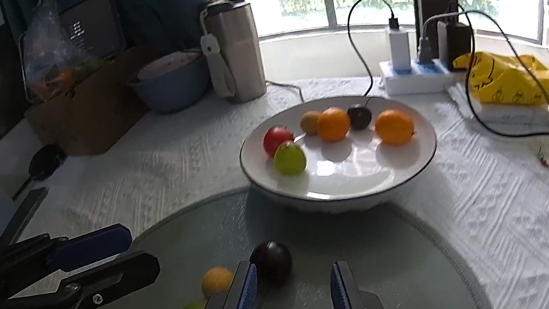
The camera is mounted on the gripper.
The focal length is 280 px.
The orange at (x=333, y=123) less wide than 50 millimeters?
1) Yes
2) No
1
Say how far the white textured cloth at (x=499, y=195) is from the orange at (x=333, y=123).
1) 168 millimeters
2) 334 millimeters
1
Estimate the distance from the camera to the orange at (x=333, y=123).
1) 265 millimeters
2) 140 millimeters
1
